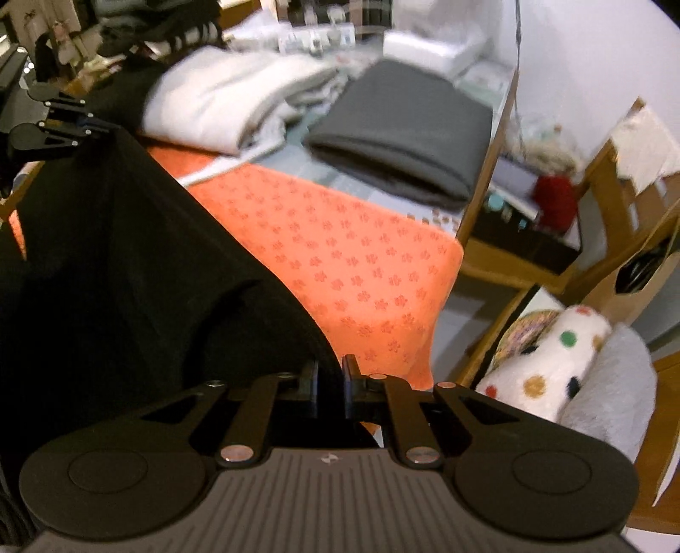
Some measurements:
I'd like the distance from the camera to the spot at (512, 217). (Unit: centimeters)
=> 61.6 cm, roughly.
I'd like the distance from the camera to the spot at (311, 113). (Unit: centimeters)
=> 44.0 cm, roughly.
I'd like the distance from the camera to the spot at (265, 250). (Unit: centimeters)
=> 31.6 cm, roughly.
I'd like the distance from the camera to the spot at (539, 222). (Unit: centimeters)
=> 60.8 cm, roughly.
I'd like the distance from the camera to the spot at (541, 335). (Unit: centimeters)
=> 49.6 cm, roughly.
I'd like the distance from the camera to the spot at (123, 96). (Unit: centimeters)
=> 33.4 cm, roughly.
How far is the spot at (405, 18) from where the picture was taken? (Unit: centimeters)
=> It's about 44.0 cm away.
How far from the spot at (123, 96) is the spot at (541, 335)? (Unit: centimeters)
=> Straight line: 81.6 cm.
